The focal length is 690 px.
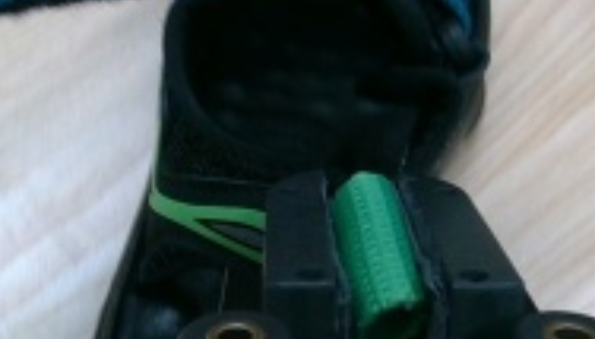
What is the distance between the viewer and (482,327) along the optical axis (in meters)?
0.083

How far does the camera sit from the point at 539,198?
194mm

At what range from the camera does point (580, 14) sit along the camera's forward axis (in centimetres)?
22.0

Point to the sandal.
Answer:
[308, 166]

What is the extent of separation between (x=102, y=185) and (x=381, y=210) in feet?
0.374

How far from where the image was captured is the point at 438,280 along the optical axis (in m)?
0.088

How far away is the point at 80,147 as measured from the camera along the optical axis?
201mm

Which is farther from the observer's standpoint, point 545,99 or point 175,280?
point 545,99

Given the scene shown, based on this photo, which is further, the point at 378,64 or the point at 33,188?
the point at 33,188

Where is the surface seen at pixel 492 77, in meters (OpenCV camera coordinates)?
(0.059, -0.027, 0.210)

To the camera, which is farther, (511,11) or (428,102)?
(511,11)

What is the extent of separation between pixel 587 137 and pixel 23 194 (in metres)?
0.163

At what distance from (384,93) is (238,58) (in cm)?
3.7

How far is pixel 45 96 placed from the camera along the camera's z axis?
0.208 m

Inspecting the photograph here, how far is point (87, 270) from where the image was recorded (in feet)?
0.611

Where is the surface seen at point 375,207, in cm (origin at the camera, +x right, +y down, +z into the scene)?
(1.2, 0.6, 10.6)

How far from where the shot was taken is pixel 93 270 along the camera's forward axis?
0.186 m

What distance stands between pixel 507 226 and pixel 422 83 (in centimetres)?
5.3
